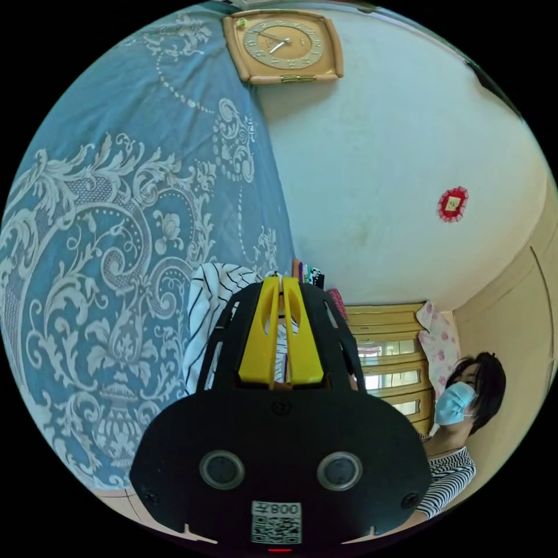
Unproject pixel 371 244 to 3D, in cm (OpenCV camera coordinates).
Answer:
(78.5, -34.3, 127.6)

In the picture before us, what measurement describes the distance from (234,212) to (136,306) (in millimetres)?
344

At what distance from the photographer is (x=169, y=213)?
0.680 feet

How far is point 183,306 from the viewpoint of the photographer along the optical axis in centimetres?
24.2

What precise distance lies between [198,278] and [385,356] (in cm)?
251.8

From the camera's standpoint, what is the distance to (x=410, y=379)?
5.333ft

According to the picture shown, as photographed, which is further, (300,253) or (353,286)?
(353,286)

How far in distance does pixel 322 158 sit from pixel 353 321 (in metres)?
2.112

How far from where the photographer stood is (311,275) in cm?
130.7

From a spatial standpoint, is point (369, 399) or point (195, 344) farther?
point (195, 344)

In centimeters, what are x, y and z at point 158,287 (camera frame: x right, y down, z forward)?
(-17.6, 0.4, 19.7)

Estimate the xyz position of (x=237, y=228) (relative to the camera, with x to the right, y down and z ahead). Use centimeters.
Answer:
(-12.2, -15.6, 43.3)

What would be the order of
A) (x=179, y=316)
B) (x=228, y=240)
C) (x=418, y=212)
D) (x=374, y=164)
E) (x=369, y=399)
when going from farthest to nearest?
(x=418, y=212) → (x=374, y=164) → (x=228, y=240) → (x=179, y=316) → (x=369, y=399)

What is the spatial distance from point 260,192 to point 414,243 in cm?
140.4

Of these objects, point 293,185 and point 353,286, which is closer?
point 293,185

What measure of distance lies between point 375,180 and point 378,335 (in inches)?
79.81

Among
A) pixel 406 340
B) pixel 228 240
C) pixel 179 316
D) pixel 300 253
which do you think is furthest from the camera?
pixel 406 340

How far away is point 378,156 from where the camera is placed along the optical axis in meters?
0.649

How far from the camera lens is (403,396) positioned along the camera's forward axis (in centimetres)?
154.0

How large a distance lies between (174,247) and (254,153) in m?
0.526

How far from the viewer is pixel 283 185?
910 millimetres

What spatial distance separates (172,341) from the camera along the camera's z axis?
21.1 cm

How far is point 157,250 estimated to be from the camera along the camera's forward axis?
0.635 ft
